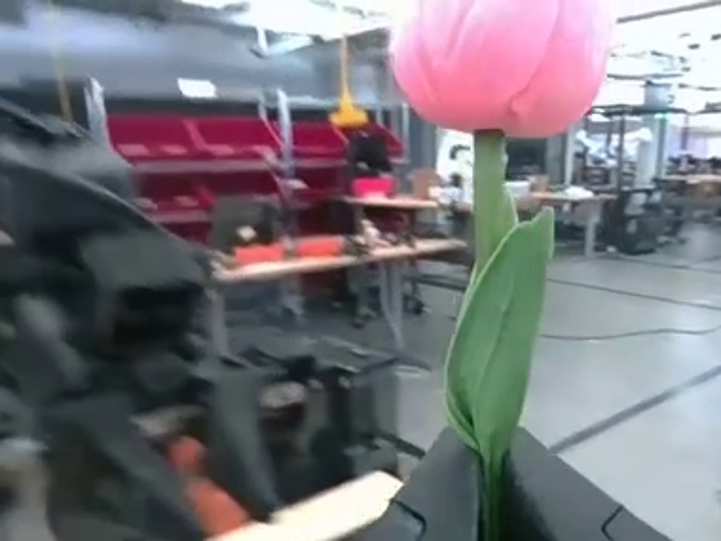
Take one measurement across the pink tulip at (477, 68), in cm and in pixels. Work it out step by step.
True span: about 3.2 cm
Edges: (393, 68), (604, 68)
Apparent span = 604 - 393 = 211 px
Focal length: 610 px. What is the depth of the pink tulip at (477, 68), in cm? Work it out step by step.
Distance = focal length * true span / apparent span = 610 * 3.2 / 211 = 9.3 cm
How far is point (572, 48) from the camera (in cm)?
8.7
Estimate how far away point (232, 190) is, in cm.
397.6
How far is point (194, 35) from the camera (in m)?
4.019
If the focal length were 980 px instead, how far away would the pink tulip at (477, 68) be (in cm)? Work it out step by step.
Distance = focal length * true span / apparent span = 980 * 3.2 / 211 = 14.9 cm
